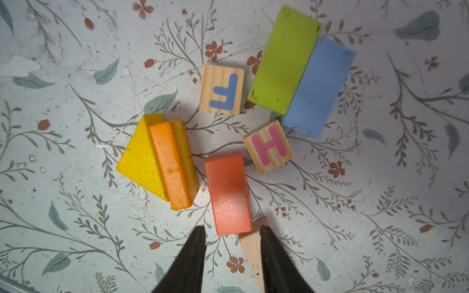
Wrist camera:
1. A box must be placed so both the yellow wedge seen at (x=139, y=162) and the green brick seen at (x=284, y=60) are to its right in the image. Which one should it sit just beside, the green brick seen at (x=284, y=60) or the yellow wedge seen at (x=139, y=162)?
The yellow wedge.
2. To get the yellow wedge seen at (x=139, y=162) out of the picture by the longest sideways route, do I slide it right or left?
Right.
3. If you cropped inward from the left edge of this photo, which would be cut off first, the orange wedge seen at (x=169, y=164) or the green brick seen at (x=284, y=60)?
The orange wedge.
4. To slide the orange wedge seen at (x=169, y=164) away from the tan brick seen at (x=251, y=249), which way do I push it, left or right, from the camera's view?
Left.
